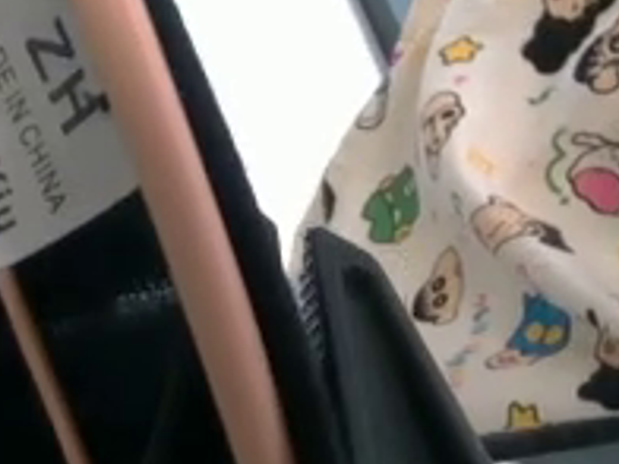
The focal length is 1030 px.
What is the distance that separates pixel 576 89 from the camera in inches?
20.77

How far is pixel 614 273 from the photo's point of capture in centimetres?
48.0

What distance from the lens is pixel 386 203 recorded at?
0.665 m

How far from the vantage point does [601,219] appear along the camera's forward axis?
509 millimetres

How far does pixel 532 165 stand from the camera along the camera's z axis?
534 millimetres

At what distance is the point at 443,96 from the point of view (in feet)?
1.913

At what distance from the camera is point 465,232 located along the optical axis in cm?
59.0

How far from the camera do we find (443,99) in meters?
0.581
